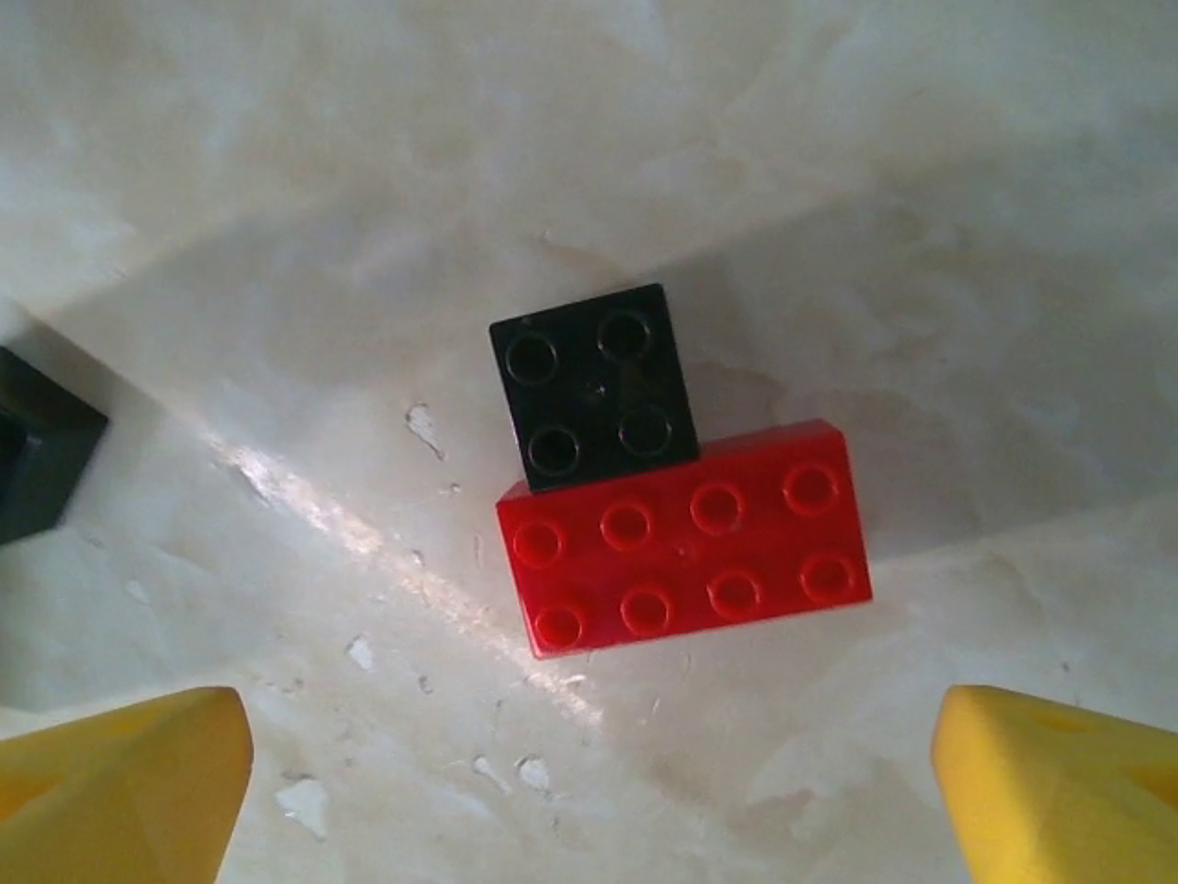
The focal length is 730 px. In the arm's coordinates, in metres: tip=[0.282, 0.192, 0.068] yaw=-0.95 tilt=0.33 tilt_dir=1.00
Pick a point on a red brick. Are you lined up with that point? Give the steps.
Red brick: at (689, 540)
Where the gripper would land: (619, 614)
Offset right in the image ≈ 0.011 m
Offset up in the image ≈ 0.014 m
Image right, in the arm's axes = (cos(yaw), sin(yaw)) = (cos(-0.95), sin(-0.95)) = (0.582, -0.813)
Image up, in the arm's axes = (-sin(yaw), cos(yaw)) = (0.813, 0.582)
Move = offset right × image right + offset up × image up = 0.011 × (0.582, -0.813) + 0.014 × (0.813, 0.582) = (0.018, -0.001) m
Goal = tip + move = (0.282, 0.192) + (0.018, -0.001) = (0.300, 0.191) m
Distance to move = √(0.018² + (-0.001)²) = 0.018 m
Lined up (within 0.02 m)? 0.018 < 0.02, so yes
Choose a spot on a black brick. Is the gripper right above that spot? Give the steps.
Black brick: at (593, 385)
Where the gripper would land: (619, 614)
Offset right in the image ≈ -0.005 m
Offset up in the image ≈ 0.041 m
Image right, in the arm's axes = (cos(yaw), sin(yaw)) = (cos(-0.95), sin(-0.95)) = (0.582, -0.813)
Image up, in the arm's axes = (-sin(yaw), cos(yaw)) = (0.813, 0.582)
Move = offset right × image right + offset up × image up = -0.005 × (0.582, -0.813) + 0.041 × (0.813, 0.582) = (0.030, 0.028) m
Goal = tip + move = (0.282, 0.192) + (0.030, 0.028) = (0.312, 0.220) m
Distance to move = √(0.030² + 0.028²) = 0.041 m
Lined up (within 0.02 m)? 0.041 ≥ 0.02, so no
